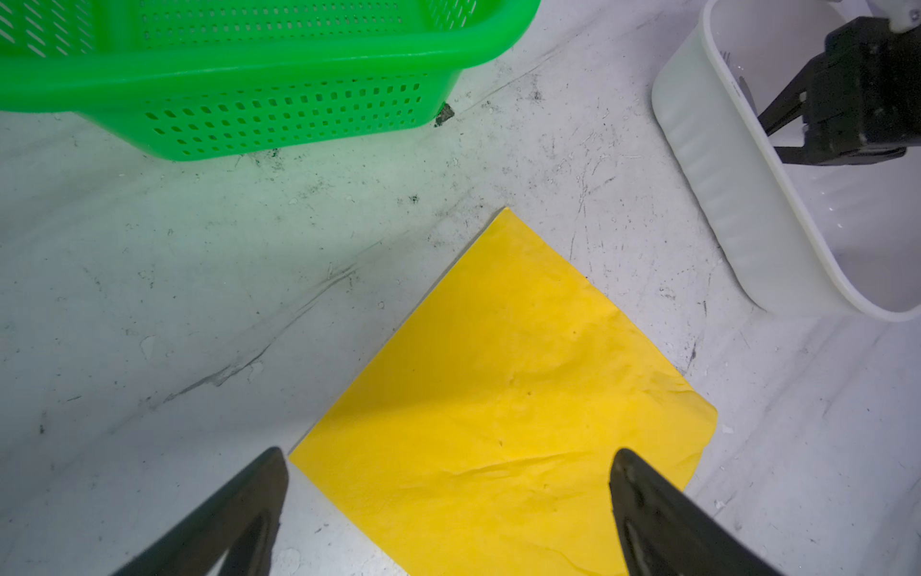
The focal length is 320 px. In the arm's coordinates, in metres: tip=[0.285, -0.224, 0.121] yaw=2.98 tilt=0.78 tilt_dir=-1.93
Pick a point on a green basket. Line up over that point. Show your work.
Green basket: pixel (206, 78)
Spot straight below the gripper: (416, 431)
Offset right in the image ≈ -0.087 m
Offset up in the image ≈ 0.121 m
Image right, in the arm's axes = (cos(yaw), sin(yaw)) = (cos(2.98), sin(2.98)) = (-0.987, 0.161)
Image up, in the arm's axes = (-sin(yaw), cos(yaw)) = (-0.161, -0.987)
Move = offset right × image right + offset up × image up = -0.087 × (-0.987, 0.161) + 0.121 × (-0.161, -0.987) = (0.066, -0.133) m
Goal = tip + move = (0.285, -0.224) + (0.066, -0.133) = (0.351, -0.357) m
Distance to move = √(0.066² + (-0.133)²) = 0.148 m
Lined up before moving (within 0.02 m)? 0.148 ≥ 0.02, so no
